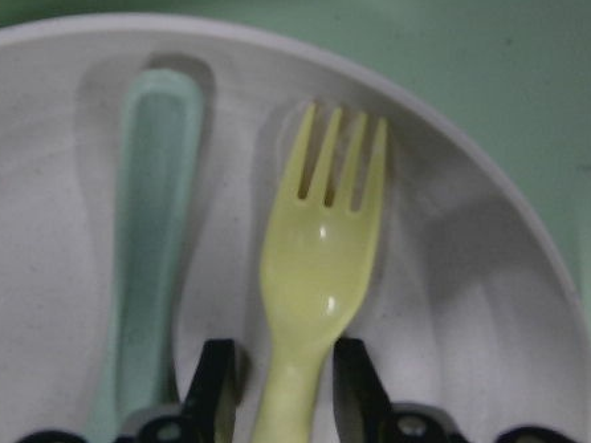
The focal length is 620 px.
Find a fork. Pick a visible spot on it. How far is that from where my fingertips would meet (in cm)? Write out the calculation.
Where the fingertips would meet: pixel (283, 380), depth ≈ 16.0 cm
Fork: pixel (321, 239), depth ≈ 13.5 cm
Ahead = object depth − fingertip depth = 13.5 − 16.0 = -2.5 cm
Right of the fingertips ≈ 0.6 cm
Down from the fingertips ≈ -4.0 cm
Total distance = √(ahead² + right² + down²) = √((-2.5)² + 0.6² + (-4.0)²) = 4.8 cm
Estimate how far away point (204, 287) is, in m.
0.150
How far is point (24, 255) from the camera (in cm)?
14.3
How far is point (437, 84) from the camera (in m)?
0.143
